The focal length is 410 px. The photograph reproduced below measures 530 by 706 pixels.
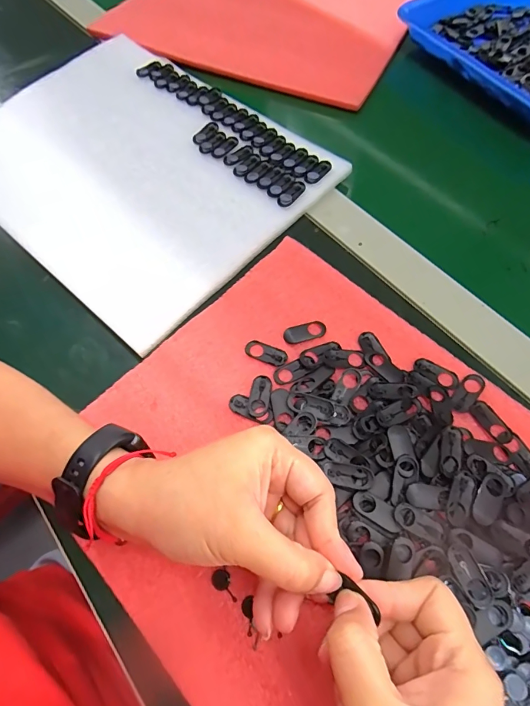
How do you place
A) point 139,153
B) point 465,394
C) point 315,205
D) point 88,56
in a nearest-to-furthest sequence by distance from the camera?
1. point 465,394
2. point 315,205
3. point 139,153
4. point 88,56

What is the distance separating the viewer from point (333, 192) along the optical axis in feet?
1.235

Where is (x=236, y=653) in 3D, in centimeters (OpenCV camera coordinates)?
(-1.6, 16.5, 22.6)

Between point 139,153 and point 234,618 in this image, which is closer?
point 234,618

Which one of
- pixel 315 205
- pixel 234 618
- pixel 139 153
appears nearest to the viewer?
pixel 234 618

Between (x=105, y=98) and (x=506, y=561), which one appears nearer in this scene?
(x=506, y=561)

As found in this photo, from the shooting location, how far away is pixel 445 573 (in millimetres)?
231

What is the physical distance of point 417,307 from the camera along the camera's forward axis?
323 mm

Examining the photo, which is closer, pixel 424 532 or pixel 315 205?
pixel 424 532

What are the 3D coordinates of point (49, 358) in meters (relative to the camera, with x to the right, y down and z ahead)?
(-0.171, 0.004, 0.328)

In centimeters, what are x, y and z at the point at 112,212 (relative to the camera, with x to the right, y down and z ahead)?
(-14.0, -12.8, 37.8)

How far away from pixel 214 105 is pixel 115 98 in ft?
0.350

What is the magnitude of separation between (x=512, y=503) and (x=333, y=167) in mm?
305

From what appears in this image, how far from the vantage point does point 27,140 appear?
0.423m

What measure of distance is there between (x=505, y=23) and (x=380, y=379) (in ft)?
1.599

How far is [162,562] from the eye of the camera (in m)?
0.250

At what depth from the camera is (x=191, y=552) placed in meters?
0.186

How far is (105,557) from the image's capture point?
25.0cm

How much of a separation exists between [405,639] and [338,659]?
0.052m

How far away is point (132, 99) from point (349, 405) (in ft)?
1.301

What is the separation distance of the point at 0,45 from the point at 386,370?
2.074 feet

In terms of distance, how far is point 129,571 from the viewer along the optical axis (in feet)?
0.811

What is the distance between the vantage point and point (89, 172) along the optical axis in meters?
0.403
